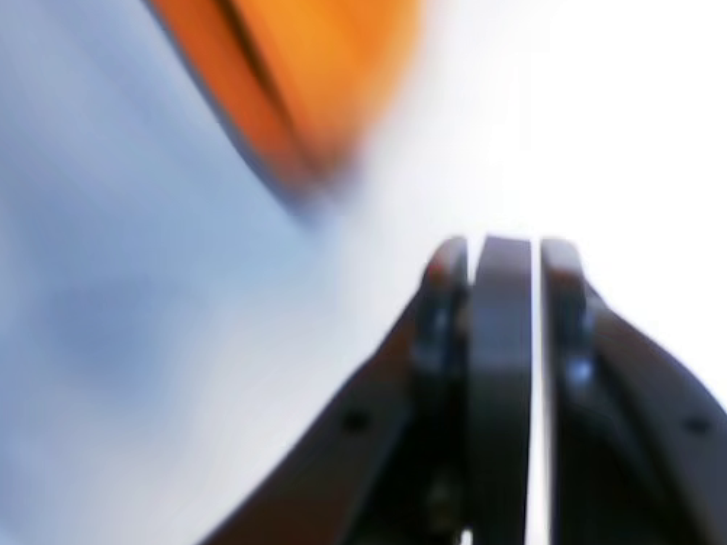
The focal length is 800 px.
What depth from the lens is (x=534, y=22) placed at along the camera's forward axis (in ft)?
0.683

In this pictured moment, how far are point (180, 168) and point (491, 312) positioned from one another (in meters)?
0.149

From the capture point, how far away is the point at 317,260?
0.221 metres

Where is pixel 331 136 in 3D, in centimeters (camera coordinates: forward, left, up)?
(21.8, 0.7, 3.5)

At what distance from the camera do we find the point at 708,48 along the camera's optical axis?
0.657ft

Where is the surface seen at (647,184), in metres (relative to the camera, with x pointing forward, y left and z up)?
(0.205, -0.075, 0.024)

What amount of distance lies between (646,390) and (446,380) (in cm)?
2.3

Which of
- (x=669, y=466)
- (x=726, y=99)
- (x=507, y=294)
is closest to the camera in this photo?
(x=669, y=466)

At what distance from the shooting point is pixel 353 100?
0.217 metres

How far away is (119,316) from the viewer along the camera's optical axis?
0.755 ft

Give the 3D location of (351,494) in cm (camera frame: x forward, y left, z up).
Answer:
(7.3, 0.1, -2.0)

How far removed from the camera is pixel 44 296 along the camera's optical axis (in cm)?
23.3

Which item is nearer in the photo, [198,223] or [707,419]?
[707,419]

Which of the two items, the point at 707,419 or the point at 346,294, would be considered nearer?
the point at 707,419

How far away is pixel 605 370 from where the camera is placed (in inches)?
3.43

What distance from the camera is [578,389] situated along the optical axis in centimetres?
8.6

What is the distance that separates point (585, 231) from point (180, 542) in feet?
0.464

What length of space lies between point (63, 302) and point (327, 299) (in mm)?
70

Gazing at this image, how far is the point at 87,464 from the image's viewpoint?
234 mm

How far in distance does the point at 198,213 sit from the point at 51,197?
0.038 metres

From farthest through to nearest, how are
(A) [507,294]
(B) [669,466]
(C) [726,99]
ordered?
1. (C) [726,99]
2. (A) [507,294]
3. (B) [669,466]

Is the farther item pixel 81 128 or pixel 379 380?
pixel 81 128

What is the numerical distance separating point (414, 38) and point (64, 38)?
0.088m
